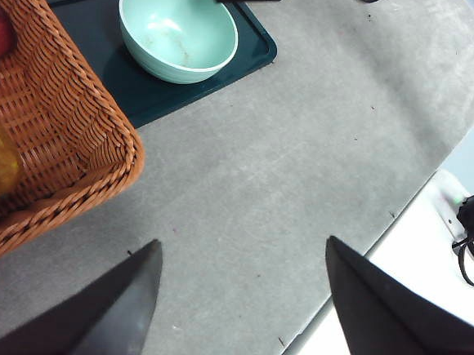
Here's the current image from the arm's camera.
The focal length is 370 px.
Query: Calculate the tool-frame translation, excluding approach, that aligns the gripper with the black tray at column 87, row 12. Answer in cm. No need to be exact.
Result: left 17 cm, up 8 cm
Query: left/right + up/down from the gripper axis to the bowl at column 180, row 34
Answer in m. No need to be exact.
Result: left 0.08 m, up 0.06 m
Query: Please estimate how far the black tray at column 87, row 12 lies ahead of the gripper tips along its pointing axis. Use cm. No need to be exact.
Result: 32 cm
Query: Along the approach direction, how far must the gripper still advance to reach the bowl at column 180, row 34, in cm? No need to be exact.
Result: 35 cm
